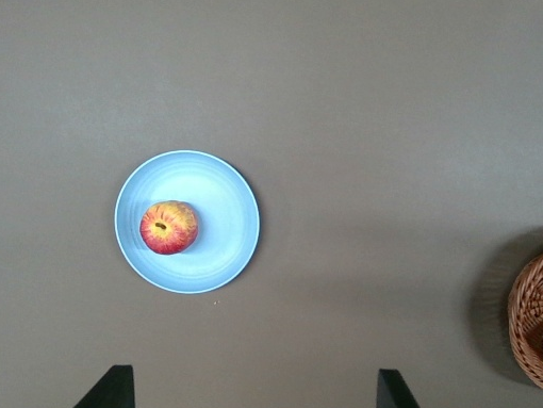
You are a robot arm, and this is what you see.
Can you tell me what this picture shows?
A red and yellow apple rests on a blue plate on a plain grey surface, with part of a wicker basket at the right edge and two dark gripper fingers at the bottom.
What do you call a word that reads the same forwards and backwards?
It is called a palindrome.
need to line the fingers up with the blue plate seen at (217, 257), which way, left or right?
Left, judging by the image.
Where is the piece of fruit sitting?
It is sitting on a round blue plate.
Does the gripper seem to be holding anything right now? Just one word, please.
No
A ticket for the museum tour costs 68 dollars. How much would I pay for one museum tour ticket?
One museum tour ticket costs 68 dollars.
